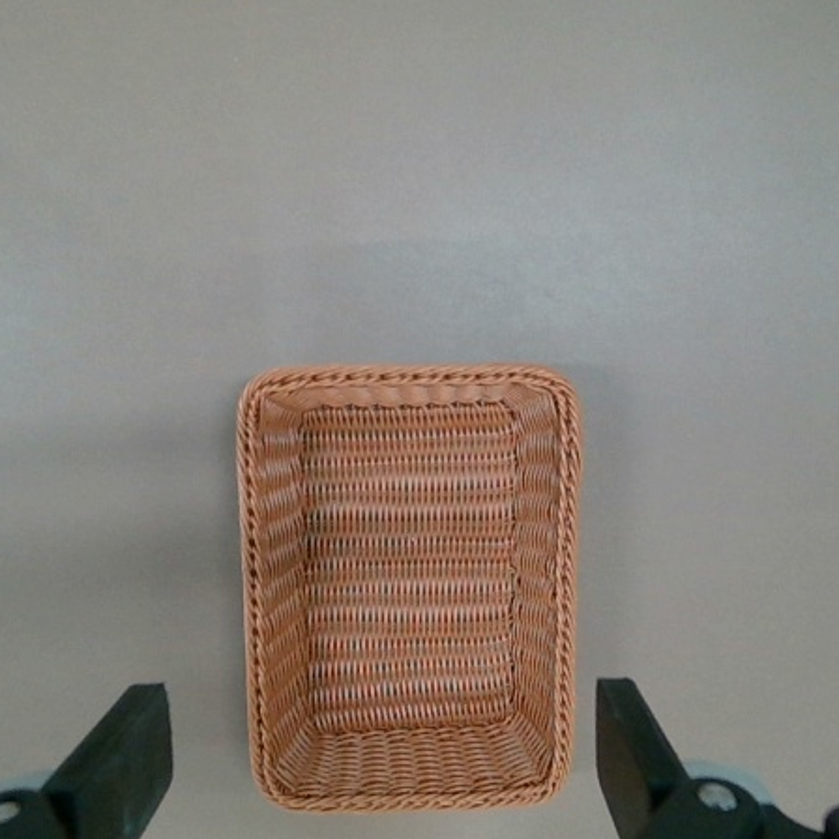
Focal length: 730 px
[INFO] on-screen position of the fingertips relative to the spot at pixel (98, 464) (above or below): below
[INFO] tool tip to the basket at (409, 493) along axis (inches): 15.8
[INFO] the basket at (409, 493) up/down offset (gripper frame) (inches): down 1.4
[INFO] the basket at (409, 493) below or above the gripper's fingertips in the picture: above
